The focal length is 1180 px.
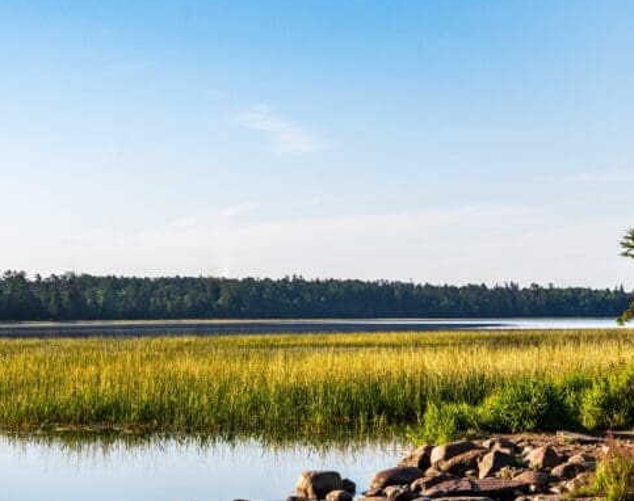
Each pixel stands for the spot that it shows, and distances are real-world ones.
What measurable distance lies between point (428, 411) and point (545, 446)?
5.43m

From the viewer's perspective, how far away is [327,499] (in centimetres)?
1982

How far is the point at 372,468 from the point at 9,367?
56.4 ft

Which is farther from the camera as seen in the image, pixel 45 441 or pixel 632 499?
pixel 45 441

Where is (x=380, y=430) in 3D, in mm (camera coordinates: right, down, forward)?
(1625, 4666, 30391)

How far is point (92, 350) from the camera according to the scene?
169 feet

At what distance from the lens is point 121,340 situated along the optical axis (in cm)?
6859

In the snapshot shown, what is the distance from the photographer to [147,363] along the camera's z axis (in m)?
39.2

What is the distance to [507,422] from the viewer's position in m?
26.6

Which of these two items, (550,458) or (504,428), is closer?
(550,458)

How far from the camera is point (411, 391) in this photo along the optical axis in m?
32.6

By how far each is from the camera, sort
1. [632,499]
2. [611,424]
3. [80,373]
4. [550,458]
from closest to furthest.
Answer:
1. [632,499]
2. [550,458]
3. [611,424]
4. [80,373]

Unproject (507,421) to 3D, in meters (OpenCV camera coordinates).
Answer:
(4.28, 3.87, 26.63)

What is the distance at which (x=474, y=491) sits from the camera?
19970mm

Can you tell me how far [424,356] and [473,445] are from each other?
14.1 metres

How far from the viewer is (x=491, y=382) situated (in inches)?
1286

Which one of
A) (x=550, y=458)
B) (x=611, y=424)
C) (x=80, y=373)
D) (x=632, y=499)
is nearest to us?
(x=632, y=499)

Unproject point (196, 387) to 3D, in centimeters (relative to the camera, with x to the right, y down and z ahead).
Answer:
(-337, 383, 3276)

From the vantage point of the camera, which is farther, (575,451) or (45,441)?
(45,441)

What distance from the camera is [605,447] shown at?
869 inches

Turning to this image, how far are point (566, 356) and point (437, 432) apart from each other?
36.8ft

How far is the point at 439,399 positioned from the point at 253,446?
650cm

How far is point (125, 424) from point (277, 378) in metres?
4.96
